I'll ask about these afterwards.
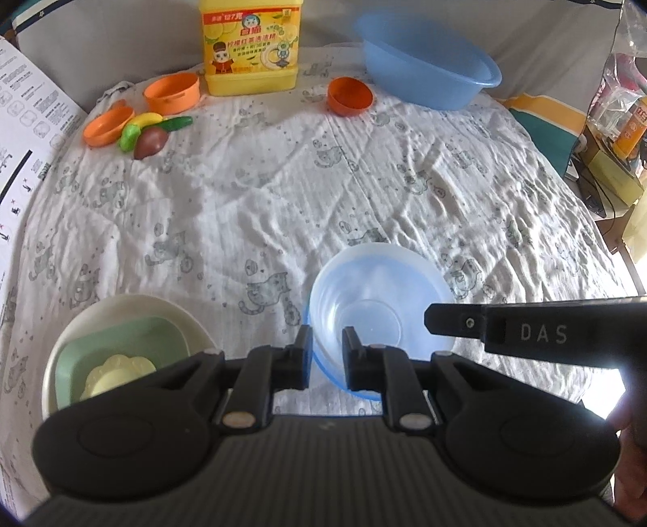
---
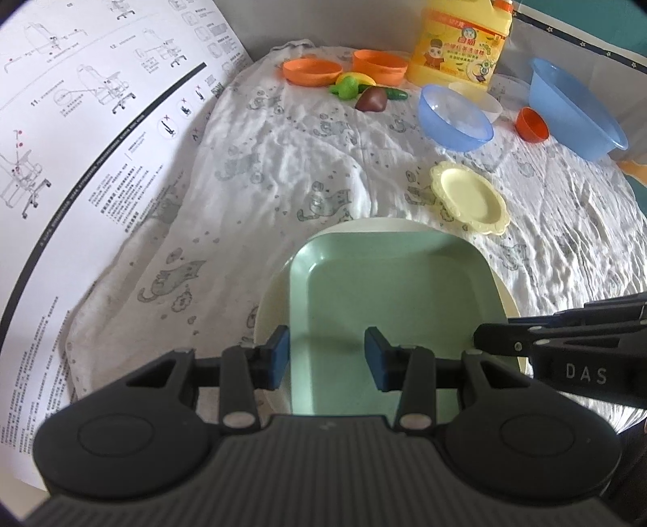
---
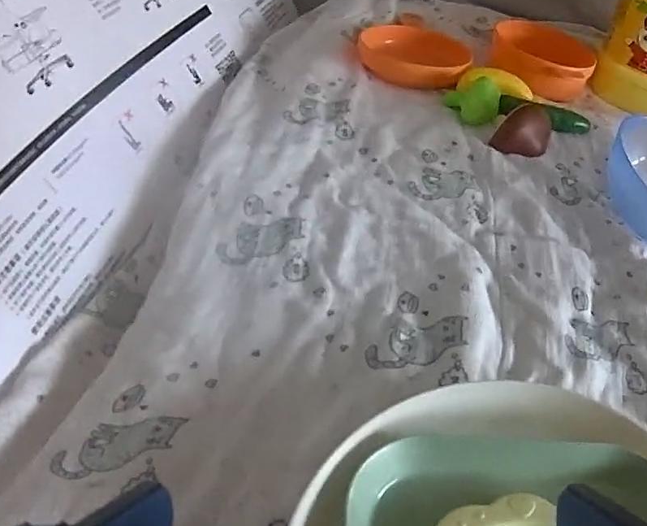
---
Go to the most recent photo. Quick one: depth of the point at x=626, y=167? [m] About 0.329 meters.
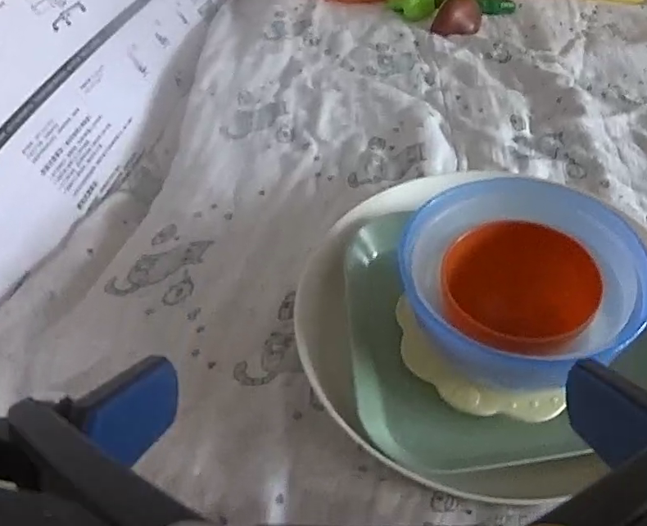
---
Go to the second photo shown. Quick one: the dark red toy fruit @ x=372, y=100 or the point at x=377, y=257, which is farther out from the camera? The dark red toy fruit @ x=372, y=100.
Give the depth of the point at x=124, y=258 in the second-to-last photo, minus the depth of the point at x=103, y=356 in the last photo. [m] 0.069 meters.
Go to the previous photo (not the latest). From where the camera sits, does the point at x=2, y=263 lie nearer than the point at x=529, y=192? Yes.
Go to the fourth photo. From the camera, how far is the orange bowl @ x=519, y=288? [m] About 0.247 meters.
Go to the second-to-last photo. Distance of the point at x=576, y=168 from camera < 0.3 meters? No.
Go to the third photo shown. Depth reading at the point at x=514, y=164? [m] About 0.403 meters.
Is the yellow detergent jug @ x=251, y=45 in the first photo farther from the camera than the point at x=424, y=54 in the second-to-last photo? No.
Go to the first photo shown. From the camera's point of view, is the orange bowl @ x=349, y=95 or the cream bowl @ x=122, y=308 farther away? The orange bowl.
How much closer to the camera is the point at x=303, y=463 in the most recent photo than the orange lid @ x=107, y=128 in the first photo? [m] 0.125 meters.
